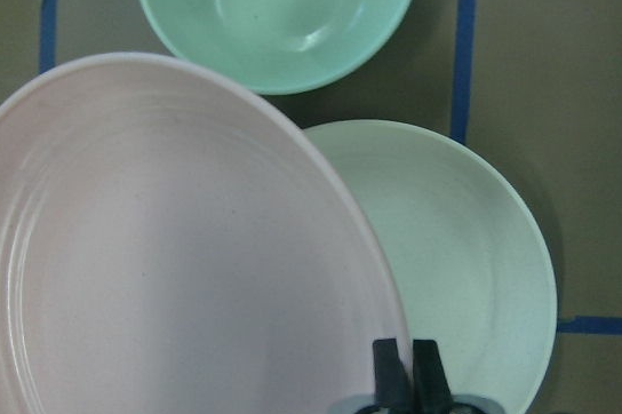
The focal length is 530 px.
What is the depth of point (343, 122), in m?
0.28
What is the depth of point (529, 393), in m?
0.27
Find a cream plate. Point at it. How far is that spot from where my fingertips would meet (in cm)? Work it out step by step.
Where the fingertips would meet: pixel (404, 373), depth ≈ 16.0 cm
Cream plate: pixel (460, 237), depth ≈ 29.3 cm
Forward = object depth - fingertip depth = 29.3 - 16.0 = 13.3 cm
Right of the fingertips ≈ 4.1 cm
Down from the fingertips ≈ -2.7 cm
Straight-line distance = sqrt(forward^2 + right^2 + down^2) = sqrt(13.3^2 + 4.1^2 + (-2.7)^2) = 14.2 cm
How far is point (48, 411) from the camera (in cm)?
20.8
